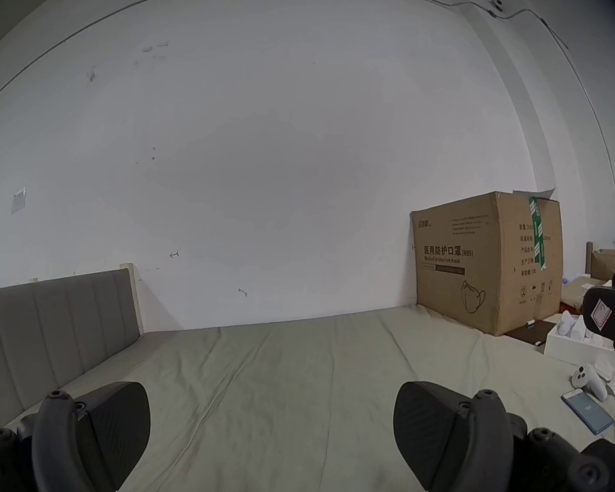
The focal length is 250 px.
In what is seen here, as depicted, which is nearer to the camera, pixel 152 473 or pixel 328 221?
pixel 152 473

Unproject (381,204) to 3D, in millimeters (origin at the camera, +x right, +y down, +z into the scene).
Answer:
(390, -224, 1265)

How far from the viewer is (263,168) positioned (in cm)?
118.7

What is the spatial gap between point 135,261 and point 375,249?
1.26m

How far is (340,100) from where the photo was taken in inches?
49.28

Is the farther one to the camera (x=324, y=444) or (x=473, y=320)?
(x=473, y=320)

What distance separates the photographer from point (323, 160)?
1229 mm

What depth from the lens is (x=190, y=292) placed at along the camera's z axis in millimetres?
1117

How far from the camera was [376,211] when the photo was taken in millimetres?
1261

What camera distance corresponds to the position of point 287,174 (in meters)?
1.20

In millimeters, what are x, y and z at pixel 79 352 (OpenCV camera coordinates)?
(-794, 360, 547)

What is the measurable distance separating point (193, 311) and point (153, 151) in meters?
0.90

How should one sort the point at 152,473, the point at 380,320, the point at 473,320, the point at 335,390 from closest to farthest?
the point at 152,473 < the point at 335,390 < the point at 473,320 < the point at 380,320

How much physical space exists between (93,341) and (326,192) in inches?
49.01

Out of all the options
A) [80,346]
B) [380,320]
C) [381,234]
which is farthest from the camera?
[381,234]

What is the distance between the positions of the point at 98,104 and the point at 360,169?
67.18 inches

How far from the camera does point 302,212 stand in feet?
3.96

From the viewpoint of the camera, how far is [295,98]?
1220 mm

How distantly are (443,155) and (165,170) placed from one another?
1586 millimetres

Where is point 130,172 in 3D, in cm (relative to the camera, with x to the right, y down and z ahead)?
(-94.8, -43.7, 107.9)

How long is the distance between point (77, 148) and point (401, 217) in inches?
78.73

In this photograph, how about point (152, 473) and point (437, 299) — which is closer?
point (152, 473)

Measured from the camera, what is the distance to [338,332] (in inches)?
36.63
